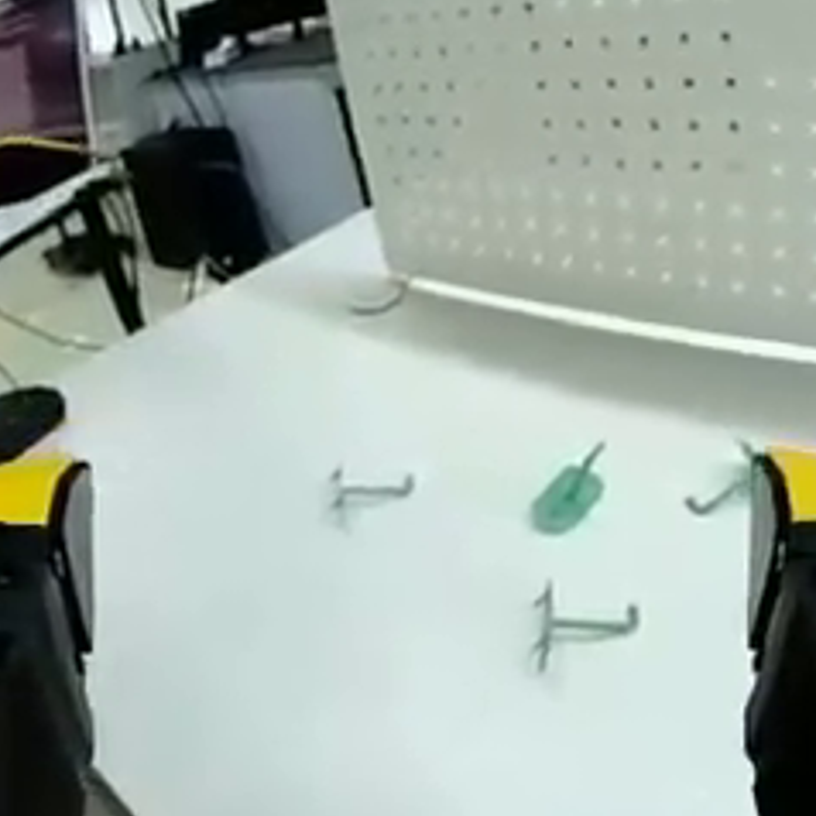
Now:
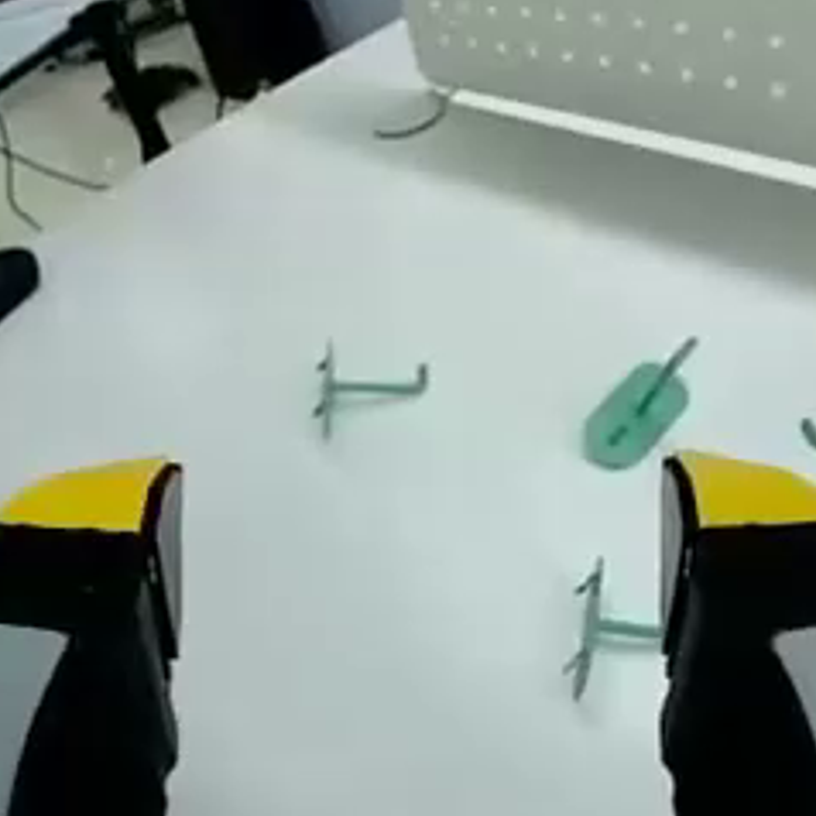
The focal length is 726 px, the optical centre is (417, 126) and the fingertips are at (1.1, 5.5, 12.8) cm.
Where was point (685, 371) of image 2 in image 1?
[597, 468]
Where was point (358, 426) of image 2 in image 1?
[363, 517]
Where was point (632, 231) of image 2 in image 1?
[562, 382]
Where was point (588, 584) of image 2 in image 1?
[541, 599]
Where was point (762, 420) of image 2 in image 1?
[656, 496]
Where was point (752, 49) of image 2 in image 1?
[677, 250]
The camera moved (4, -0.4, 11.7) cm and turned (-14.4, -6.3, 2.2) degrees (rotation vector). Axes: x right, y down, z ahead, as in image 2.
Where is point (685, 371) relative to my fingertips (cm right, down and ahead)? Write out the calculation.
Match in image 1: (597, 468)
Lens distortion: too large to triangulate
Estimated depth ≈ 25.2 cm
Right of the camera ≈ 10.2 cm
Down from the camera ≈ 9.3 cm
From the fingertips = (right, down, depth) - fingertips = (10.2, 9.3, 25.2) - (1.1, 5.5, 12.8) = (9.1, 3.8, 12.4) cm
Would the fingertips close on that exact spot? no
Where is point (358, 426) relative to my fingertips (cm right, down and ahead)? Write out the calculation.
Match in image 1: (363, 517)
Lens distortion: too large to triangulate
Estimated depth ≈ 27.2 cm
Right of the camera ≈ -2.4 cm
Down from the camera ≈ 12.0 cm
From the fingertips = (right, down, depth) - fingertips = (-2.4, 12.0, 27.2) - (1.1, 5.5, 12.8) = (-3.5, 6.5, 14.4) cm
Would the fingertips close on that exact spot? no
